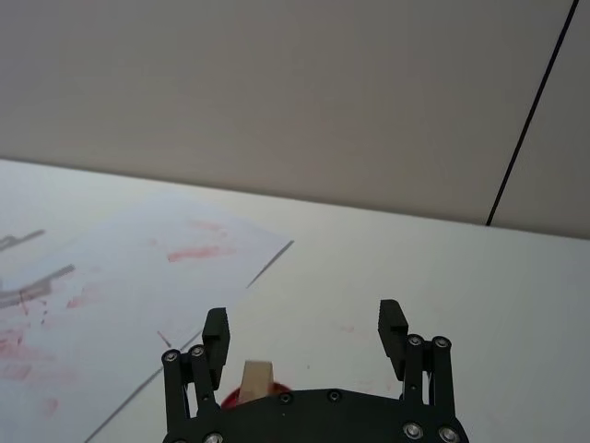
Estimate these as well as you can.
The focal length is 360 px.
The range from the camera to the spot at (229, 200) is 0.47 m.
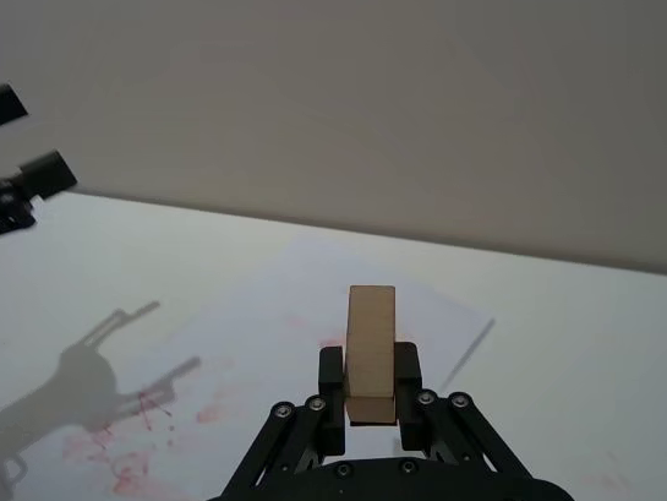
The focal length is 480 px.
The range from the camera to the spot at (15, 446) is 0.34 m.
